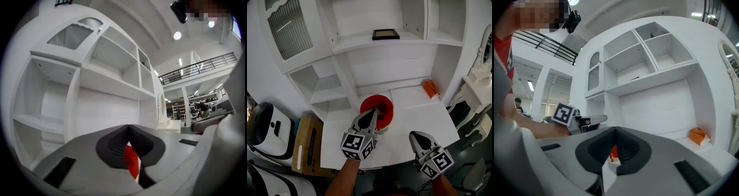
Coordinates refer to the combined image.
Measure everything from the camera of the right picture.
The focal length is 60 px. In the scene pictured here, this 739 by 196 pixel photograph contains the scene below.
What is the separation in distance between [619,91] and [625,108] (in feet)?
0.679

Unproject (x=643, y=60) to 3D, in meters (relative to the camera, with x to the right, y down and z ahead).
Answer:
(0.283, -0.391, 0.573)

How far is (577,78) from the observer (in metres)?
1.425

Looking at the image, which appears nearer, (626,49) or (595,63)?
(626,49)

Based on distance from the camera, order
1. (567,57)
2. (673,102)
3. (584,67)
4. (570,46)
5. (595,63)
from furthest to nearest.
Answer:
(570,46), (567,57), (584,67), (595,63), (673,102)

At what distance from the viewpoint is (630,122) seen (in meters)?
0.585

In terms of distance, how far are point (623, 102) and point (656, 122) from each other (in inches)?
14.27

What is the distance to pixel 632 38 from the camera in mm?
550

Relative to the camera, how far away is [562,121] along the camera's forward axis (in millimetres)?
141

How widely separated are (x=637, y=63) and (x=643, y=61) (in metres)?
0.071

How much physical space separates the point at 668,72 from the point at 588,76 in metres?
0.726

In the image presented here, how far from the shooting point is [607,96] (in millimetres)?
497

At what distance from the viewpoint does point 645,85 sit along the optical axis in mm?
457

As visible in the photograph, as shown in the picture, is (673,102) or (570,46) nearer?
(673,102)

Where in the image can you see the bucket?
[613,152]

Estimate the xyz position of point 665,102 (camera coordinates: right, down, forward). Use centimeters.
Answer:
(40.5, 4.3, 44.7)

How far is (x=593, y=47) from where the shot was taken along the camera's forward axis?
52.14 inches

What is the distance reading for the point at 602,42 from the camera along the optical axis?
1136 millimetres
